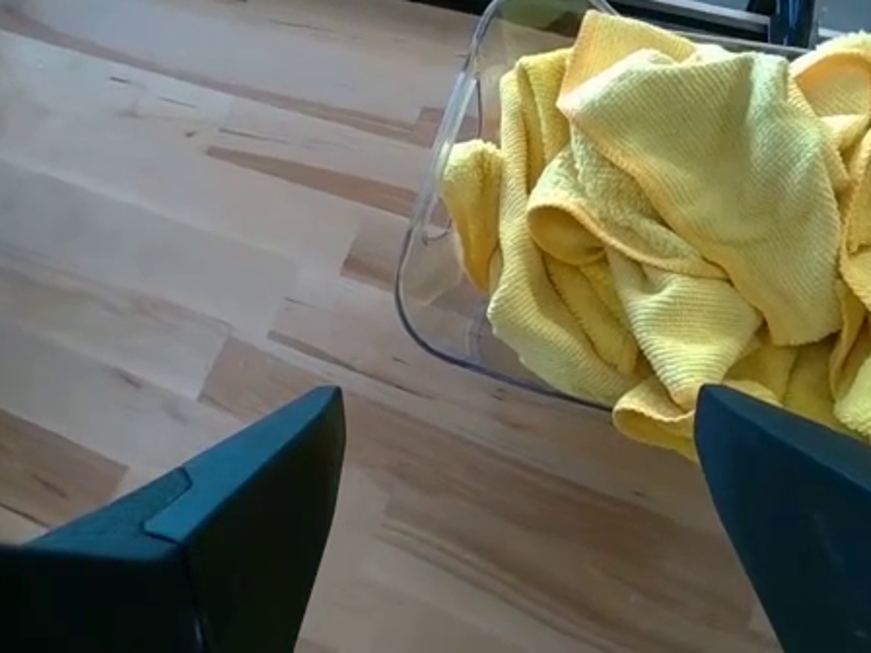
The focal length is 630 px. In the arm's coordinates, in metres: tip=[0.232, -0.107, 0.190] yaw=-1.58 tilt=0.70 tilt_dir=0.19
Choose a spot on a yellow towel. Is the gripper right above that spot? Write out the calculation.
Yellow towel: pixel (761, 224)
Going straight down, the gripper lands at: (560, 479)
Offset right in the image: about 0.074 m
Offset up in the image: about 0.077 m
Image right, in the arm's axes = (cos(yaw), sin(yaw)) = (cos(-1.58), sin(-1.58)) = (-0.009, -1.000)
Image up, in the arm's axes = (-sin(yaw), cos(yaw)) = (1.000, -0.009)
Move = offset right * image right + offset up * image up = 0.074 * (-0.009, -1.000) + 0.077 * (1.000, -0.009) = (0.076, -0.075) m
Target = tip + move = (0.232, -0.107) + (0.076, -0.075) = (0.308, -0.182) m
Distance to move = sqrt(0.076^2 + (-0.075)^2) = 0.107 m
Lined up (within 0.02 m)? 0.107 >= 0.02, so no
